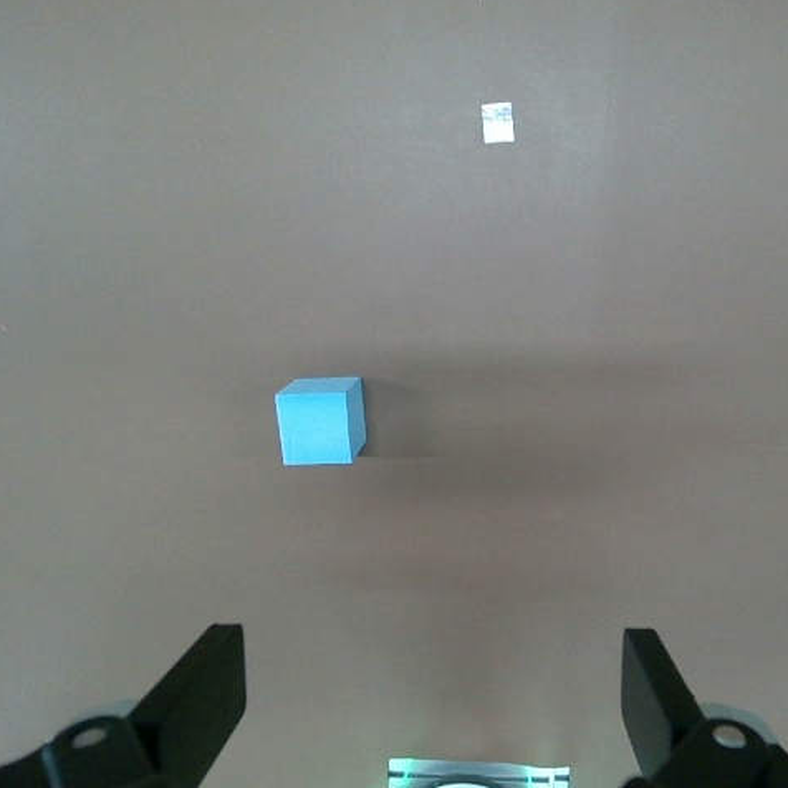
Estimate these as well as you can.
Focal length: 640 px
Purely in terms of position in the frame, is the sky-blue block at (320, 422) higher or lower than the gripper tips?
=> higher
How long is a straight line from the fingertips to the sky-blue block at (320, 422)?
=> 15 inches
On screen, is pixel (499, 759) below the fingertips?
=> yes
